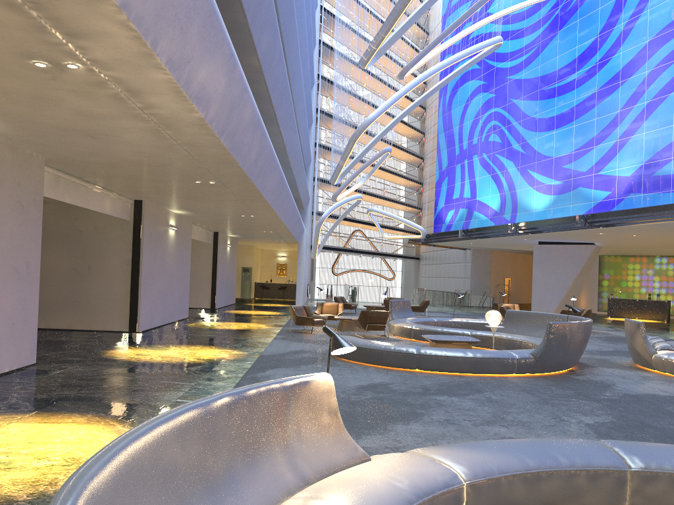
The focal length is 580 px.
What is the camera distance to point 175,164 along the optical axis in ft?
32.7

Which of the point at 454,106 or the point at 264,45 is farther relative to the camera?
the point at 454,106

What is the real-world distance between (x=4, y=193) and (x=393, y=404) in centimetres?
637

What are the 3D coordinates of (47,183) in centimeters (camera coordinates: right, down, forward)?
(-524, -162, 1057)

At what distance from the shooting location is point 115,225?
1509cm

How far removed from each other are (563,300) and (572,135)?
9.07m

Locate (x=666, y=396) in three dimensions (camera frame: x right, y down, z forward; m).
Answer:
(5.09, 1.91, 9.02)

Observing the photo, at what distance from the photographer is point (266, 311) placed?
25.9m

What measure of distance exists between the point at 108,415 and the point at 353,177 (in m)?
24.2

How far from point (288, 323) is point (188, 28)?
15.1 m

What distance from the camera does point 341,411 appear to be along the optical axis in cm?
713

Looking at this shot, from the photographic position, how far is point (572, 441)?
180 inches

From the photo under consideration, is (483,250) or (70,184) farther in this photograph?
(483,250)

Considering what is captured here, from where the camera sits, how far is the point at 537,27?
102 ft

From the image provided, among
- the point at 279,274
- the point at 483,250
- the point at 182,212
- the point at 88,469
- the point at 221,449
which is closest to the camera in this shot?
the point at 88,469

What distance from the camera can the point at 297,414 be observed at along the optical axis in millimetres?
3660

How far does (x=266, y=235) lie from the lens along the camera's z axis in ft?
88.6

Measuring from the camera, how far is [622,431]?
6705 millimetres

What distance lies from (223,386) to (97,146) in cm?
404

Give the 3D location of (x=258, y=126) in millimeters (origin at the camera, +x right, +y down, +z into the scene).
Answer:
(-1302, -2416, 9656)

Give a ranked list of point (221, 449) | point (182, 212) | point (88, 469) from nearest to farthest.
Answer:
1. point (88, 469)
2. point (221, 449)
3. point (182, 212)

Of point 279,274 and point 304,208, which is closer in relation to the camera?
point 304,208

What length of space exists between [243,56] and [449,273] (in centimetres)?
3923
